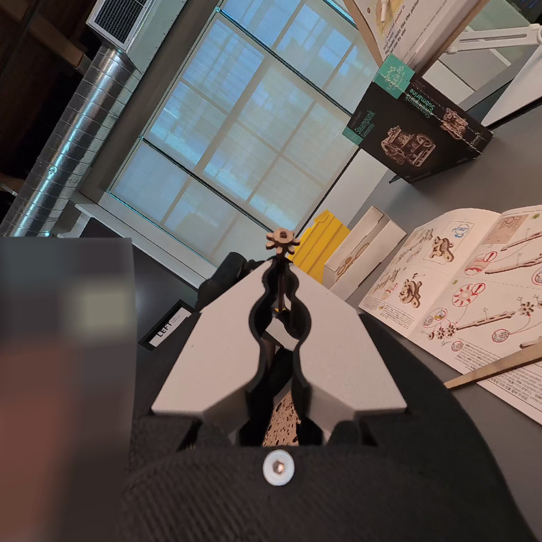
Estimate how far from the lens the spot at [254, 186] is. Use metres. I'd say 3.137 metres.
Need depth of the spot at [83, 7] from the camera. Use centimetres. Looks like 251.4 centimetres.
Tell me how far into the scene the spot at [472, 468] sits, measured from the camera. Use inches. Close to 1.9 inches.
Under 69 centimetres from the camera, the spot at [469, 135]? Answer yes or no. yes
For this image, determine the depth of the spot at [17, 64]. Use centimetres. It's 234.7 centimetres away.
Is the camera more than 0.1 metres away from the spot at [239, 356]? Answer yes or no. no
